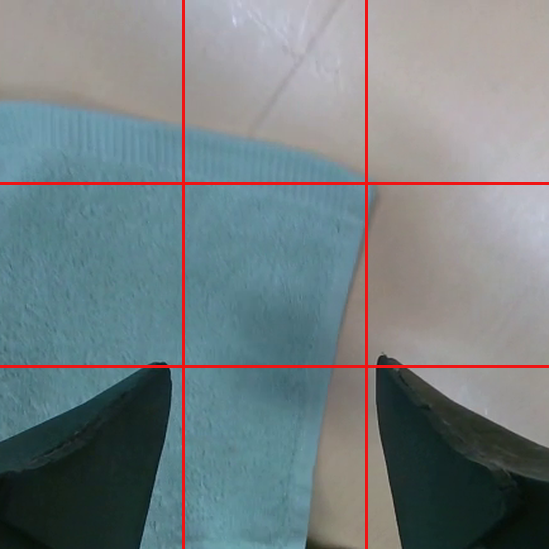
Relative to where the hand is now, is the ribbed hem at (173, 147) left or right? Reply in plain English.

Relative to the end effector, the ribbed hem at (173, 147) falls on the left.

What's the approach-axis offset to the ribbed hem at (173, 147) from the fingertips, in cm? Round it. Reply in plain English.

The approach-axis offset between the TCP and the ribbed hem at (173, 147) is 7 cm.

